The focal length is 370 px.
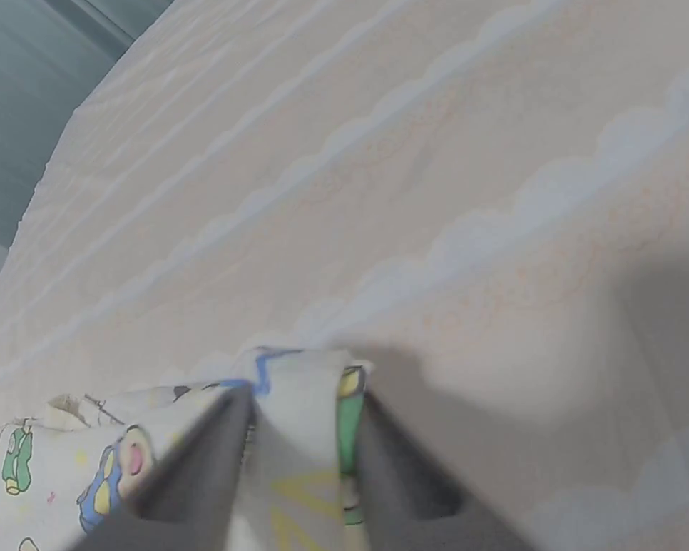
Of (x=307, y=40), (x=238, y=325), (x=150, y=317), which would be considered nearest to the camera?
(x=238, y=325)

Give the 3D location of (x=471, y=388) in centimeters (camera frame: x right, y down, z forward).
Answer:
(3.3, 3.0, 9.8)

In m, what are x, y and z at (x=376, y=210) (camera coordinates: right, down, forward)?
(0.012, -0.024, 0.136)

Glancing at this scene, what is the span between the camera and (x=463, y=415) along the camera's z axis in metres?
0.10

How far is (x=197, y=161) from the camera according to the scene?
234 mm

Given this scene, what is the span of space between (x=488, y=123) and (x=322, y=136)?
80mm

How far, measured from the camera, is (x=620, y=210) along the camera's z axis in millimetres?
89

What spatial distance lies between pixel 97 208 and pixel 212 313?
10.74 inches

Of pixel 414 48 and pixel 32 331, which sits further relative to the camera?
pixel 32 331

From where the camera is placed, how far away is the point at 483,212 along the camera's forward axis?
113 mm

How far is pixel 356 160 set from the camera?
0.15m

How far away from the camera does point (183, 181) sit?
235 mm

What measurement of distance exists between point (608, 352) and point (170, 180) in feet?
0.88

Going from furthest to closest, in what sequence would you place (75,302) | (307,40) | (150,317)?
(75,302) > (307,40) > (150,317)

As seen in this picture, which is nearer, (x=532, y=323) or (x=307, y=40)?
(x=532, y=323)

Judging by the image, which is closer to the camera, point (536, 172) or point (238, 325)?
point (536, 172)

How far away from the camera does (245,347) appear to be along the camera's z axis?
0.15m

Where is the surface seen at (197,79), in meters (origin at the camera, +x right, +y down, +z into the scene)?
(-0.145, -0.193, 0.315)

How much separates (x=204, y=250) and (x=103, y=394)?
108mm

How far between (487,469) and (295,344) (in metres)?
0.07

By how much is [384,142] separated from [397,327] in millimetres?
76

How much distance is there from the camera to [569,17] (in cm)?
11.3

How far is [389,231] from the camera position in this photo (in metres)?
0.13
